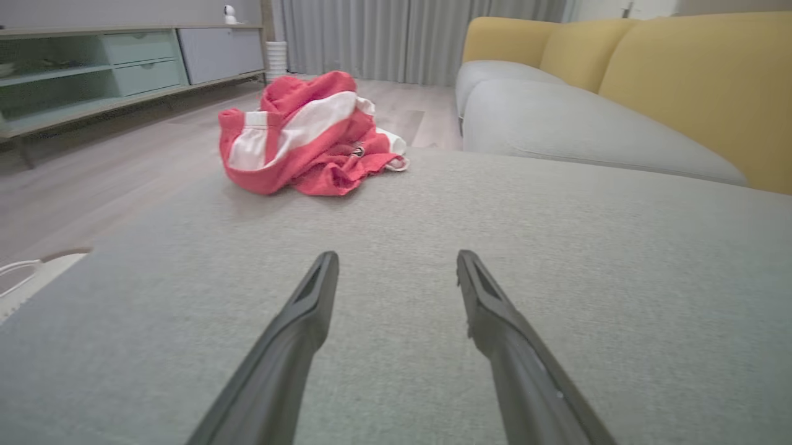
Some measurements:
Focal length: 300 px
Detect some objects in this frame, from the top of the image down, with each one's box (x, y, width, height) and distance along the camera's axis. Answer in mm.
- gray curtain: [282, 0, 283, 86]; 3349 mm
- yellow and gray sofa: [456, 12, 336, 182]; 815 mm
- red and white cloth: [218, 71, 191, 124]; 334 mm

